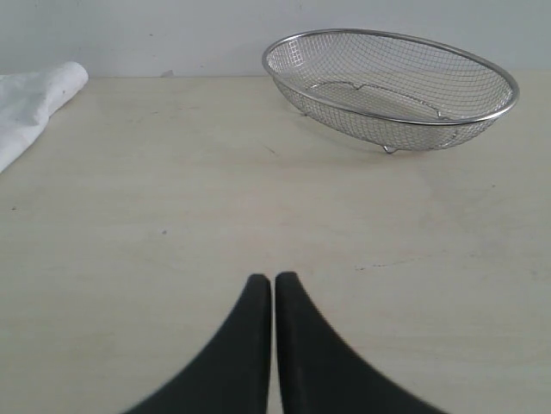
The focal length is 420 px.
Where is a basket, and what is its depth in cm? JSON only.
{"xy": [392, 85], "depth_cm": 62.9}
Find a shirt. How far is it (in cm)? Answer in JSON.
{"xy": [35, 99], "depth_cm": 56.9}
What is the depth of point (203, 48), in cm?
65.4
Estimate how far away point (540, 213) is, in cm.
39.7
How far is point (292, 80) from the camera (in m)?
0.63
